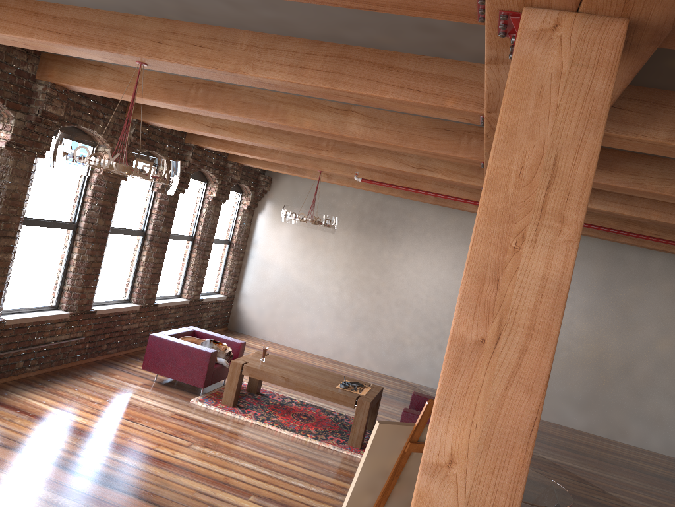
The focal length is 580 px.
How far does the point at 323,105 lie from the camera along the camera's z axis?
16.2 ft

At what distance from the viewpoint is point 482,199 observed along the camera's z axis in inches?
67.2

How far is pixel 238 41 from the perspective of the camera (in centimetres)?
355

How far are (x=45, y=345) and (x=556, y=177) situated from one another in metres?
6.52

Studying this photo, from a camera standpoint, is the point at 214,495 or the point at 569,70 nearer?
the point at 569,70

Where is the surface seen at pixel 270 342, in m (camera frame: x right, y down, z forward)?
(-1.29, 2.24, 11.29)

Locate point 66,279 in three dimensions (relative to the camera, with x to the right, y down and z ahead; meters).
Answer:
(-3.25, 0.64, 6.99)

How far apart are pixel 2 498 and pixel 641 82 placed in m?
4.79

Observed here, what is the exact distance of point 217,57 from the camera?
358 centimetres

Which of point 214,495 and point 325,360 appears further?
point 325,360

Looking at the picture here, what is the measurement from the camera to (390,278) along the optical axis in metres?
10.9

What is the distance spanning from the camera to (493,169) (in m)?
1.70

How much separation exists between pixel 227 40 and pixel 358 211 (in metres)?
7.66

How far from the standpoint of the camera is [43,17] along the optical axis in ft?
12.8

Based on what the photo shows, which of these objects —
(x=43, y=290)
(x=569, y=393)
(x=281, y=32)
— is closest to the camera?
(x=281, y=32)

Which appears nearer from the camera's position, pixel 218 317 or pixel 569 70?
pixel 569 70

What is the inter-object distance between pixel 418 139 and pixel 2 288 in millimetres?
4413

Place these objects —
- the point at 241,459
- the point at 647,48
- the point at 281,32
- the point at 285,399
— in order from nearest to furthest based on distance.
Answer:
1. the point at 647,48
2. the point at 281,32
3. the point at 241,459
4. the point at 285,399

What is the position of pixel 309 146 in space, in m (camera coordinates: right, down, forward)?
(-0.31, -0.89, 6.49)

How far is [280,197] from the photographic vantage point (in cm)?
1151

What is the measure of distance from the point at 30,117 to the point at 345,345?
6999mm

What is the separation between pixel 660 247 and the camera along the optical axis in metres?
8.23

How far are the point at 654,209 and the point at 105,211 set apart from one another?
6.11 m
